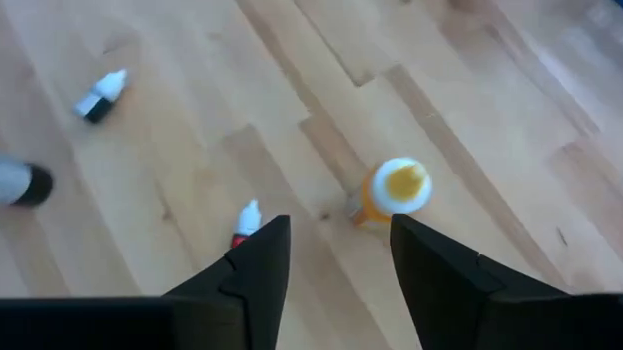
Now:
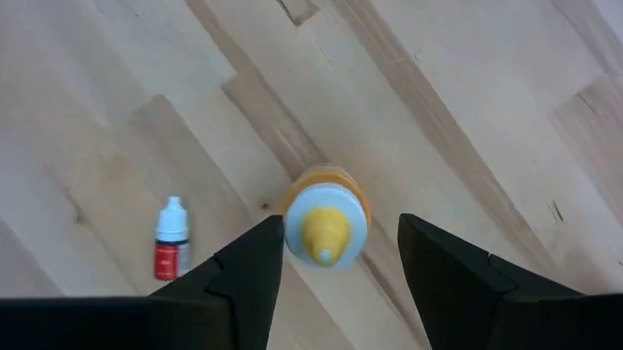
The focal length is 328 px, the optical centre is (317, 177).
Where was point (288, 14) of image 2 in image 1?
[351, 78]
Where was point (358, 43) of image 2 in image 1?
[402, 102]
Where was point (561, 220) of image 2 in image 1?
[565, 244]
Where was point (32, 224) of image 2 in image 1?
[125, 218]
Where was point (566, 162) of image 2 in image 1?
[563, 198]
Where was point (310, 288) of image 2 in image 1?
[357, 292]
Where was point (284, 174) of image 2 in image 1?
[342, 192]
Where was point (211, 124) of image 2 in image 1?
[287, 150]
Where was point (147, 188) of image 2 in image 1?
[228, 195]
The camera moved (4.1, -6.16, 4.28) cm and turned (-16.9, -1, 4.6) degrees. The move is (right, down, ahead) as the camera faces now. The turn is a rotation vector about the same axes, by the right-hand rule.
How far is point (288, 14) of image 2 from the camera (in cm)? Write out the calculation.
Same point in image 1: (351, 78)
Lens distortion: small
Corrected for the turn = (351, 78) rotated by (16.9, 1, -4.6) degrees = (349, -45)
Disparity in x = 349 - 288 = 61 px
Pixels from centre = 349 - 317 = 32 px
Depth = (focal length * move right - pixels from centre * move ahead) / disparity = (328 * 4.1 - 32 * 4.28) / 61 = (1344.8 - 136.96) / 61 = 1207.84 / 61 = 19.8 cm
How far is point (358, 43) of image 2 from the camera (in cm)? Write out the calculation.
Same point in image 1: (402, 102)
Lens distortion: small
Corrected for the turn = (402, 102) rotated by (16.9, 1, -4.6) degrees = (408, -19)
Disparity in y = -19 - 43 = -62 px
Pixels from centre = -19 - 177 = -196 px
Depth = (focal length * move down - pixels from centre * move ahead) / disparity = (328 * (-6.16) - (-196) * 4.28) / (-62) = (-2020.48 - (-838.88)) / (-62) = -1181.6 / (-62) = 19.1 cm
